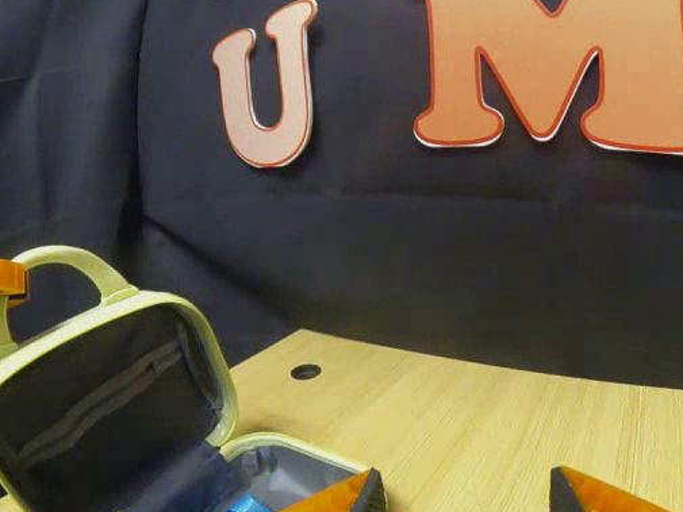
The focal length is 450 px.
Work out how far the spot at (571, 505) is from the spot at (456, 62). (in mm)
526 mm or so.
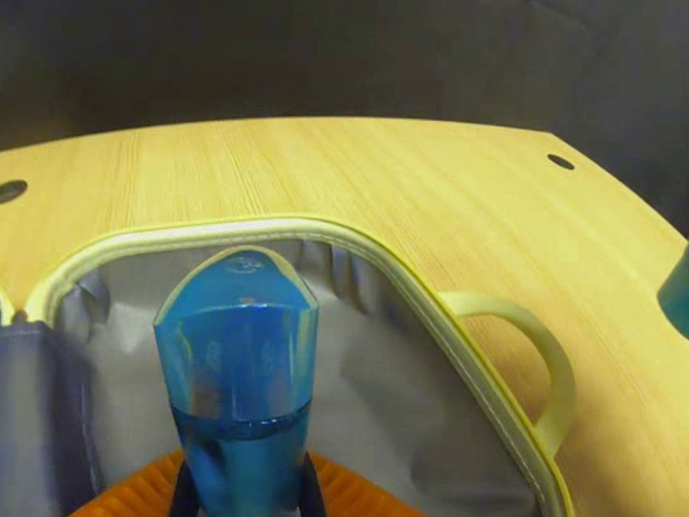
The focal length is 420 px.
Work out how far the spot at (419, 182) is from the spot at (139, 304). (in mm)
362 mm or so.
